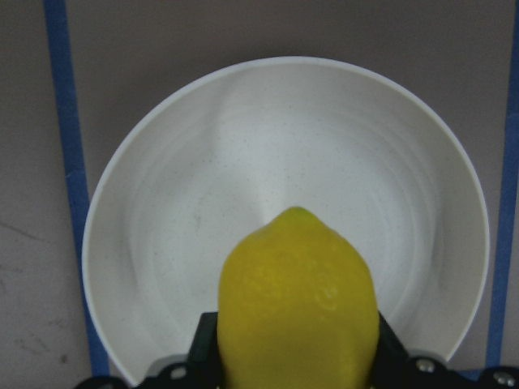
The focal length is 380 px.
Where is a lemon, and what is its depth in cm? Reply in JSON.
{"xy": [298, 314], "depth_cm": 11.6}
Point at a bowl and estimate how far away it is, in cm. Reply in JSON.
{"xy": [263, 137], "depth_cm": 18.9}
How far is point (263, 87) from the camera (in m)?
0.17
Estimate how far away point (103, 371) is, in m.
0.21
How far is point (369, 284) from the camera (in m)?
0.13
